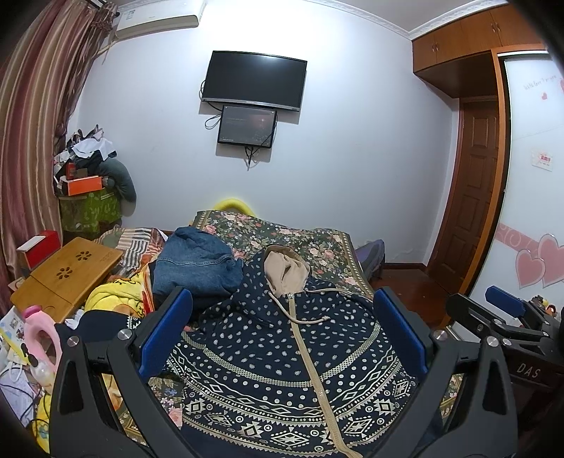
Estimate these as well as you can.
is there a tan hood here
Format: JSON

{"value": true}

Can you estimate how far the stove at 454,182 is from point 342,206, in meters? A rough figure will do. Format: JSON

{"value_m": null}

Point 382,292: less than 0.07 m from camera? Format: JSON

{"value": false}

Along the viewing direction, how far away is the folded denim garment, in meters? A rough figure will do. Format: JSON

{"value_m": 0.5}

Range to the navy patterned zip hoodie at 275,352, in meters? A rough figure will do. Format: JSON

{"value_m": 0.4}

